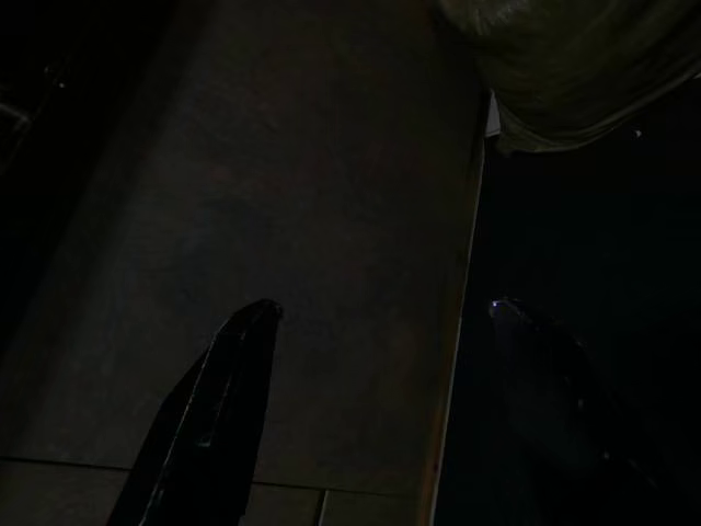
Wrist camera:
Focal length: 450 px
In this image, the depth of the spot at pixel column 146, row 94 is roughly 54 cm.
In this image, the depth of the spot at pixel column 170, row 241 is roughly 54 cm.
Along the camera's viewing axis, the spot at pixel column 207, row 282 is 57 cm out.
The spot at pixel column 53, row 281 has a depth from the camera of 44 cm.
The spot at pixel column 450, row 285 is at a depth of 98 cm.
The depth of the spot at pixel column 479, row 44 is 75 cm.
